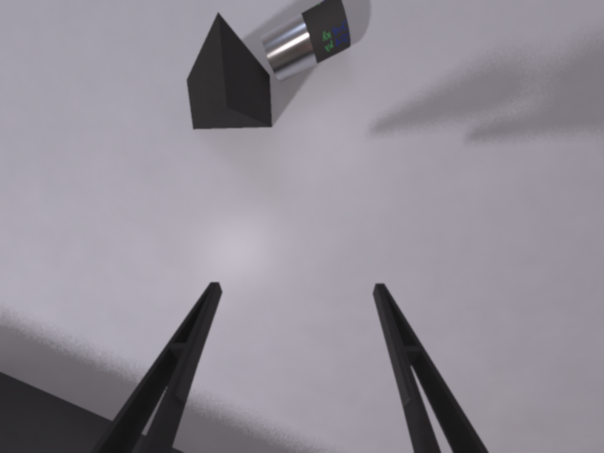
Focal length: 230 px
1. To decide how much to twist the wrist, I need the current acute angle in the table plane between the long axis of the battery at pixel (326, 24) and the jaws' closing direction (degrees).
~22°.
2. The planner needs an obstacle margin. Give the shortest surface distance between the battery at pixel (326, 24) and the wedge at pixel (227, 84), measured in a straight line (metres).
~0.006 meters.
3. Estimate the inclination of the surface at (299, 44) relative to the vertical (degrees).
~70°.
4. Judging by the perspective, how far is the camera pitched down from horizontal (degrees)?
~72°.
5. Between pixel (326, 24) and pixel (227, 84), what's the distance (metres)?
~0.092 meters.
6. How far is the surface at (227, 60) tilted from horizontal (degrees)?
~90°.
